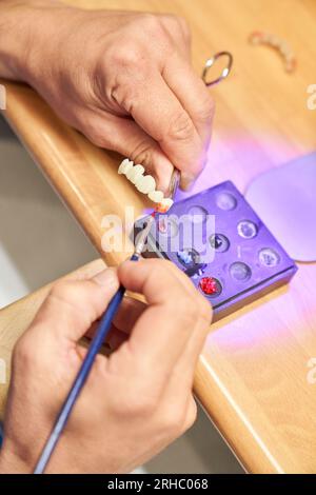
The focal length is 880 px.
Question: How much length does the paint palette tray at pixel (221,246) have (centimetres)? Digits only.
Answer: 8.9

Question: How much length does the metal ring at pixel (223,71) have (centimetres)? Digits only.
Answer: 2.6

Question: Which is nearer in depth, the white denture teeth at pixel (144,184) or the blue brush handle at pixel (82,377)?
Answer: blue brush handle

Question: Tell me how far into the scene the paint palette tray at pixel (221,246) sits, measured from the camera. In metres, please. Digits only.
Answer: 0.520

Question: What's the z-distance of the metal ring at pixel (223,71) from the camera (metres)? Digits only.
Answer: 0.587

